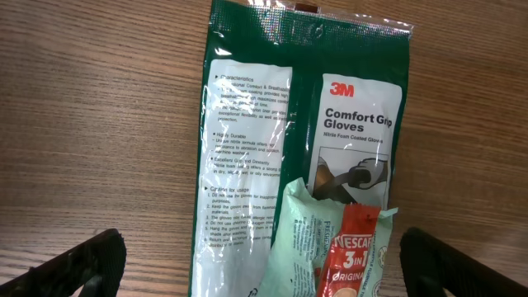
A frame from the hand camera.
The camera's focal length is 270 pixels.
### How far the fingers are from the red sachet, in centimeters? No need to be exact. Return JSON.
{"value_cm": 6}

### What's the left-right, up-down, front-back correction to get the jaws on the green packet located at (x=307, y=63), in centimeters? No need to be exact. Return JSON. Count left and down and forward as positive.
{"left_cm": -3, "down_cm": -5, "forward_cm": 11}

